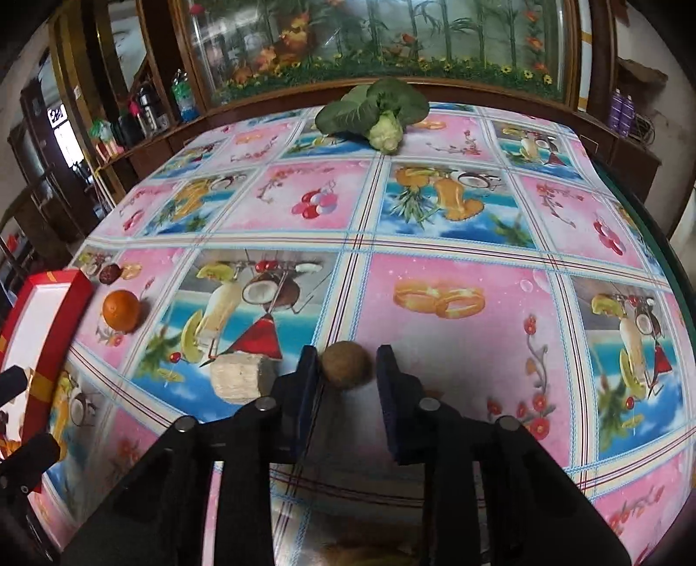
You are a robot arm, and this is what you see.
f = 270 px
> If a printed copy of the photo were rotated by 180 degrees once, where would the pale cut chunk be, right or left?
right
> If the left and right halves of the photo were swapped, would the pale cut chunk end up in the left half?
no
